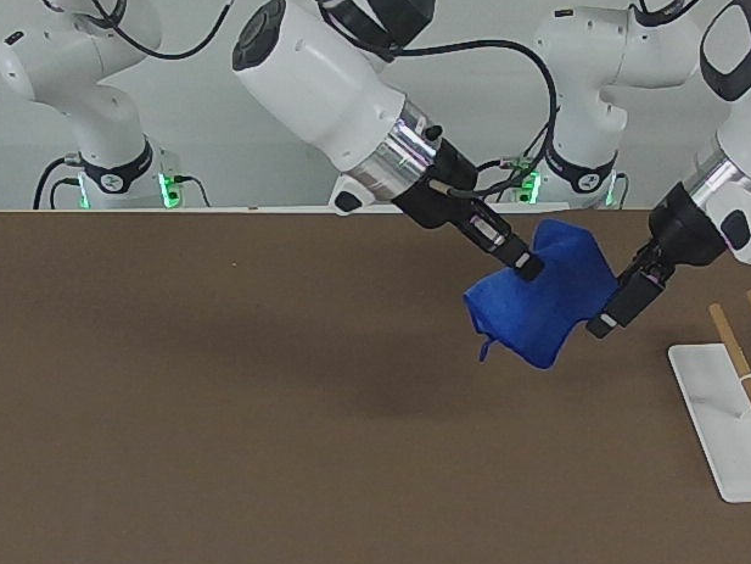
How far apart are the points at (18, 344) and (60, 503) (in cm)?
27.1
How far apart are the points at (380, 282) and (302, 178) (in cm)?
91.5
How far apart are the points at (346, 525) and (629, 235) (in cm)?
68.2
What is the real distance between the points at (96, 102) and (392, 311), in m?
0.560
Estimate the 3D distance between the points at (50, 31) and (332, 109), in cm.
67.6
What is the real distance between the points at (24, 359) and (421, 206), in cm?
67.3
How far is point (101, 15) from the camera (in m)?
1.043
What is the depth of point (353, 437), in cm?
99.9
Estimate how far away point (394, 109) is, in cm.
61.9
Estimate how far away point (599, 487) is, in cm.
96.3
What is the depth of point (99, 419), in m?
1.008
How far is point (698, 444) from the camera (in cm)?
99.5
